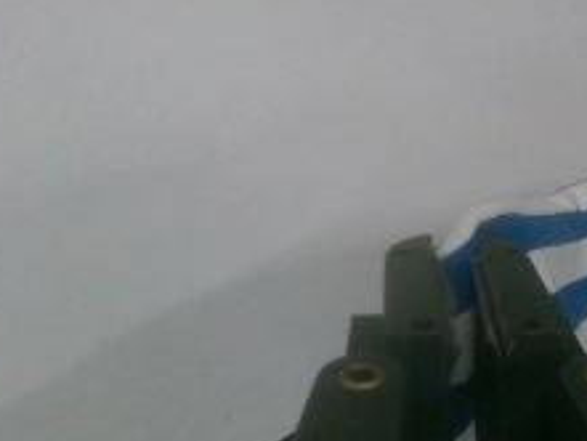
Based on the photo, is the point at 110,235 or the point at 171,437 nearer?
the point at 171,437

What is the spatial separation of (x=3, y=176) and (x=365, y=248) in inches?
3.87

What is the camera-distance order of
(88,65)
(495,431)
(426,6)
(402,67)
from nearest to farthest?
1. (495,431)
2. (88,65)
3. (402,67)
4. (426,6)

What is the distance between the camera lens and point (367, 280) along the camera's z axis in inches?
6.52

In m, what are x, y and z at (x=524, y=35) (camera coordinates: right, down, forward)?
(0.125, -0.101, 0.301)

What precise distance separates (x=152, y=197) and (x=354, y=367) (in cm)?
11.1

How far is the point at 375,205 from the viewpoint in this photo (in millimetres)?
187

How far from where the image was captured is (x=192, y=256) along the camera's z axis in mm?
160

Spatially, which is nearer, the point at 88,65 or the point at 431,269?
the point at 431,269

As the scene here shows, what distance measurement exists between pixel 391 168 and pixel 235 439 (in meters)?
0.110

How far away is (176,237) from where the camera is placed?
16.3 centimetres

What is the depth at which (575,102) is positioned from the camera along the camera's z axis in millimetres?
266

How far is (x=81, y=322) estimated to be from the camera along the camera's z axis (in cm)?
14.1

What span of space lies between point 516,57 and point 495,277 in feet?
0.742

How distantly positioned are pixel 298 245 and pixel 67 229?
5.9cm

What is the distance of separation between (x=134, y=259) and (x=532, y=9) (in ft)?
0.928

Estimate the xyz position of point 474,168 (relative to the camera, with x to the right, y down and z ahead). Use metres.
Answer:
(0.069, -0.020, 0.213)

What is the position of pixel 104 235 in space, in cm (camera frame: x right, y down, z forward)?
(-4.7, 0.4, 15.9)

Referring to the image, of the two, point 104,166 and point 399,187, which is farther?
point 399,187

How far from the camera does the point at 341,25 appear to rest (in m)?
0.261

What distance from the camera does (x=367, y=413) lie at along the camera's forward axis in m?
0.064

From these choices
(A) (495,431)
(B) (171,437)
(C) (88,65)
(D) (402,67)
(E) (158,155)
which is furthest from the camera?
(D) (402,67)

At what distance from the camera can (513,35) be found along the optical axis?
11.70 inches
